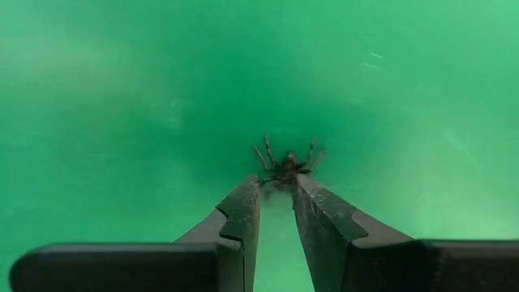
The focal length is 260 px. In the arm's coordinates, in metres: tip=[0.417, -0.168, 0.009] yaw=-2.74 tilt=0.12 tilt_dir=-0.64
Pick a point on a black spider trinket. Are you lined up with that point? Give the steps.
Black spider trinket: pixel (285, 169)
Spot straight below the gripper: (284, 187)
Gap right in the picture ≈ 0.000 m
Gap up in the picture ≈ 0.009 m
Picture right, in the arm's axes = (cos(yaw), sin(yaw)) = (cos(-2.74), sin(-2.74)) = (-0.920, -0.391)
Picture up, in the arm's axes = (-sin(yaw), cos(yaw)) = (0.391, -0.920)
Move = gap right · picture right + gap up · picture up = 0.000 · (-0.920, -0.391) + 0.009 · (0.391, -0.920) = (0.004, -0.008) m
Goal = tip + move = (0.417, -0.168) + (0.004, -0.008) = (0.421, -0.176) m
Length of the move = √(0.004² + (-0.008)²) = 0.009 m
Lined up (within 0.02 m)? 0.009 < 0.02, so yes
